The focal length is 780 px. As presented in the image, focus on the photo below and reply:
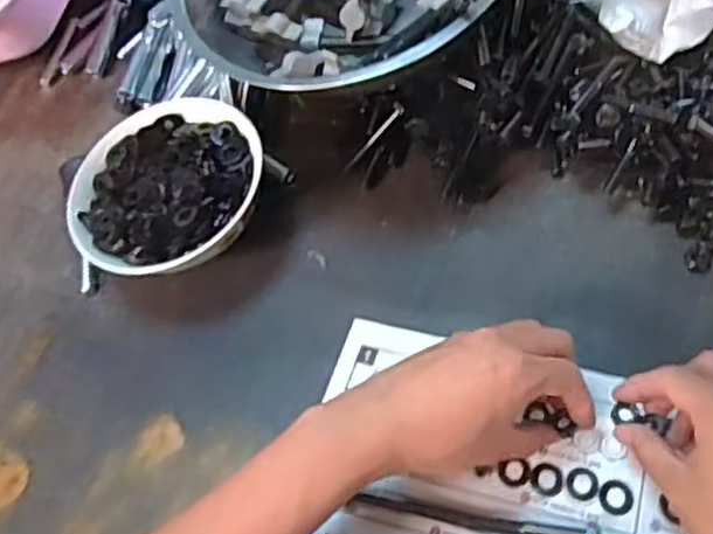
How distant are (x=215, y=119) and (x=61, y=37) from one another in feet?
0.792

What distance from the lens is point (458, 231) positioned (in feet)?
1.901

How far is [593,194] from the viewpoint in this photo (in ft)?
1.841

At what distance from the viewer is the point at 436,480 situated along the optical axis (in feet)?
1.610

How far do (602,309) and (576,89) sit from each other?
0.535 ft

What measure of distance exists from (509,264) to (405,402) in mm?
187

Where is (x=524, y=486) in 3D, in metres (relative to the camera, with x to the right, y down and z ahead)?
(0.102, 0.129, 0.479)

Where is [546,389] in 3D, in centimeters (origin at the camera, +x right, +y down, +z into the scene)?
(10.5, 6.6, 42.9)

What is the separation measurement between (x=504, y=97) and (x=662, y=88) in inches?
5.47

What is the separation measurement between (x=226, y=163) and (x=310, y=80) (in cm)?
10.8

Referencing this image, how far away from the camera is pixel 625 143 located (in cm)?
53.1

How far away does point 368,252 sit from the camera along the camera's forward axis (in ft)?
1.925

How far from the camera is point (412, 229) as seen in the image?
0.589 metres

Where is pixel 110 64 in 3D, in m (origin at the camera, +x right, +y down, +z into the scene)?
(-0.226, -0.191, 0.743)

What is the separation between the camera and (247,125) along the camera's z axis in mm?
587

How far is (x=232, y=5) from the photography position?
583 mm

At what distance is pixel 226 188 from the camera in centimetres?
57.5

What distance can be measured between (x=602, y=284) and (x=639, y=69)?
19.0cm
